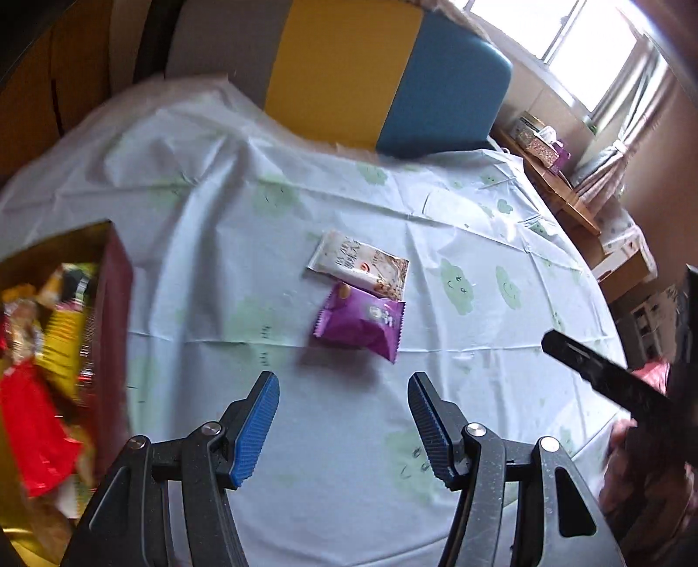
the white packet depth (from camera) = 22.7 cm
estimated 3D distance, pixel (354, 516) to the purple snack packet located at (359, 322) = 13.7 cm
pixel of the dark red box = (114, 331)
